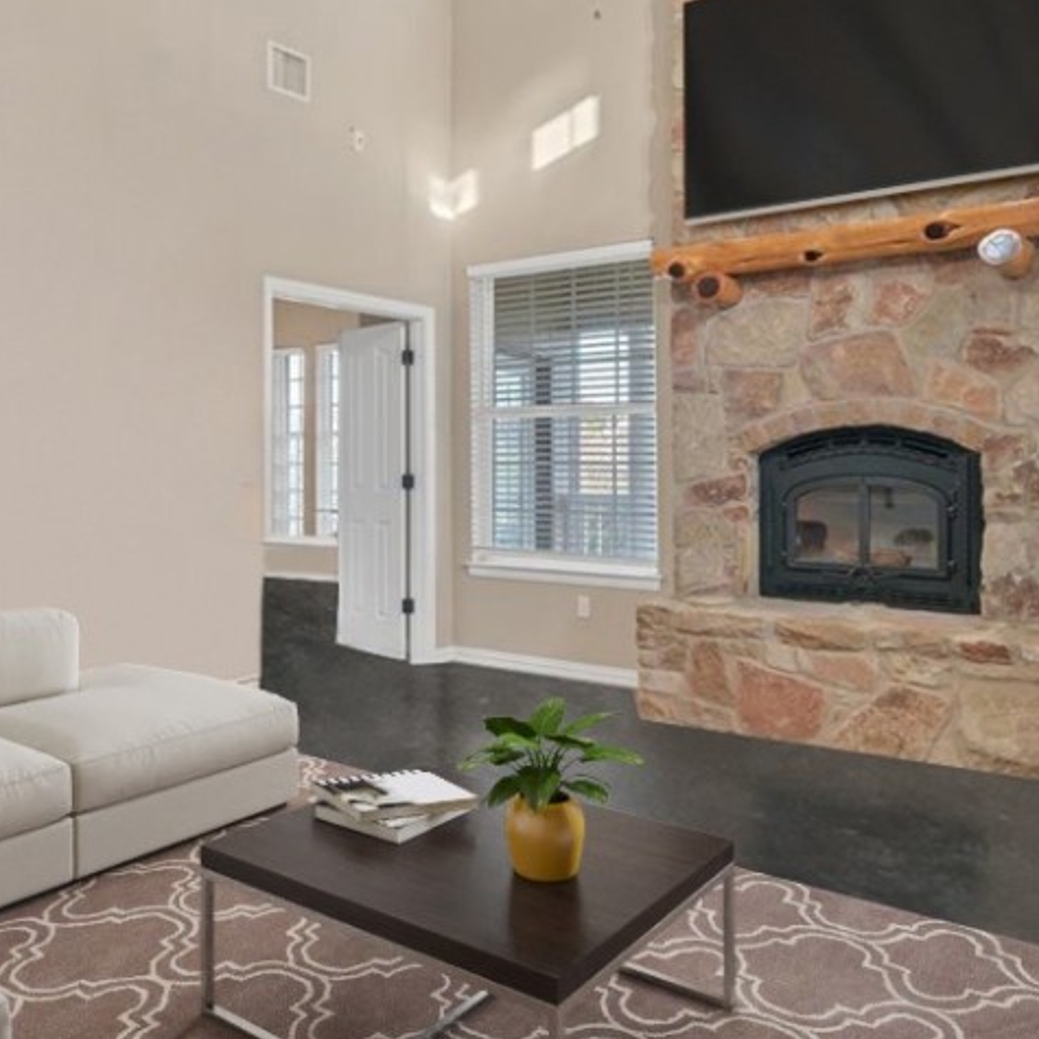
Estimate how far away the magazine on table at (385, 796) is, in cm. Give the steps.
Opposite edges: (317, 802), (468, 789)
True size ≈ 35.3 cm
Size in pixels = √((468 - 317)² + (802 - 789)²) = 152 px
Focal length ≈ 1180 px
Distance = focal length · true size / size in pixels = 1180 · 35.3 / 152 = 274.0 cm
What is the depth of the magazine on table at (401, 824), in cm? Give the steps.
Opposite edges: (313, 811), (467, 814)
True size ≈ 34.7 cm
Size in pixels = √((467 - 313)² + (814 - 811)²) = 154 px
Distance = focal length · true size / size in pixels = 1180 · 34.7 / 154 = 265.9 cm
